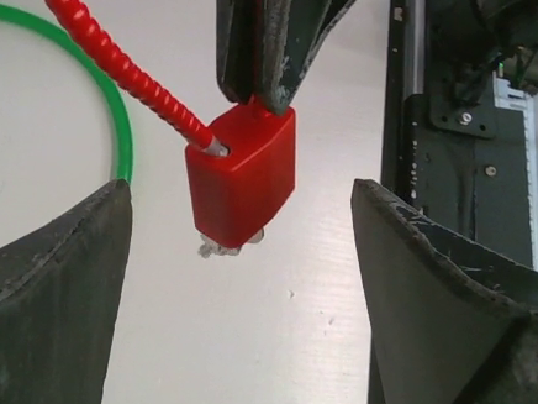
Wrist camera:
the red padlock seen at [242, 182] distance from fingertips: 13 millimeters
